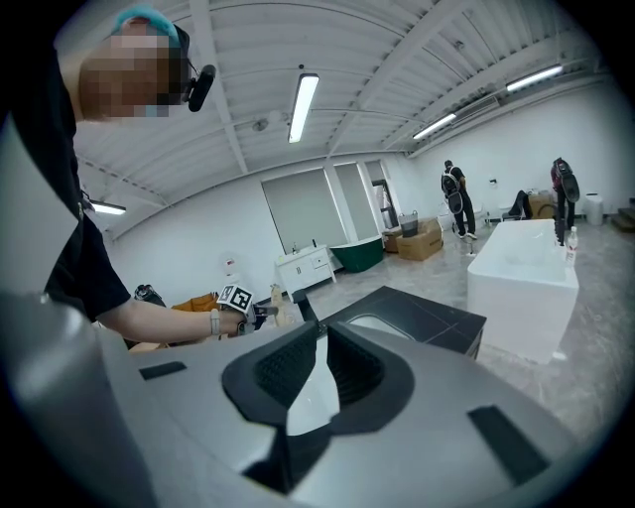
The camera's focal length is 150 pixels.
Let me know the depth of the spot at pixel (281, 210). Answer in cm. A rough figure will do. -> 315 cm.
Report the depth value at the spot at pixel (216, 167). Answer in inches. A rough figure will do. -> 88 in.
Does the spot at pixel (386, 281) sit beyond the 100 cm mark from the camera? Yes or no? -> Yes.
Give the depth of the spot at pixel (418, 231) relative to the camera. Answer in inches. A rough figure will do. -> 103 in.
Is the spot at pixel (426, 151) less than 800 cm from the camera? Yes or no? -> Yes.
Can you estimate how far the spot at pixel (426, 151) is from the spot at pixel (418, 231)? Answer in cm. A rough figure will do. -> 299 cm.
